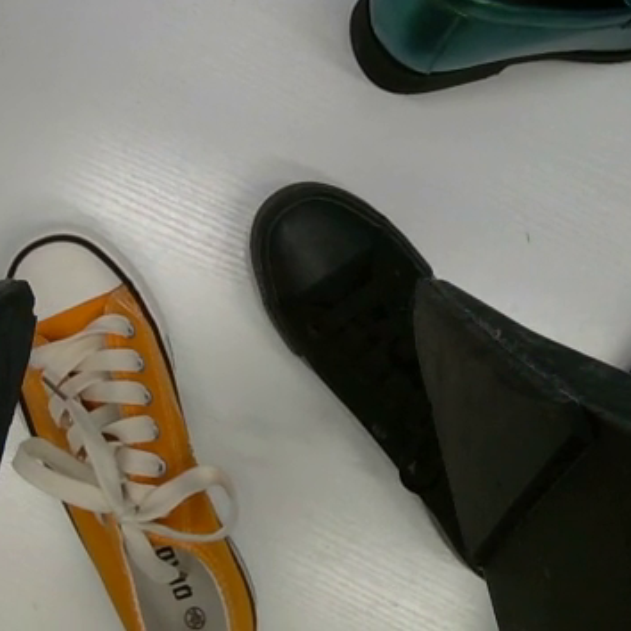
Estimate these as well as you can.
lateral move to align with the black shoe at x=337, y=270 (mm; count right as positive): 52
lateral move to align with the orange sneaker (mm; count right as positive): -58
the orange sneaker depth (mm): 313
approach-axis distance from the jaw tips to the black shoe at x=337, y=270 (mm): 124
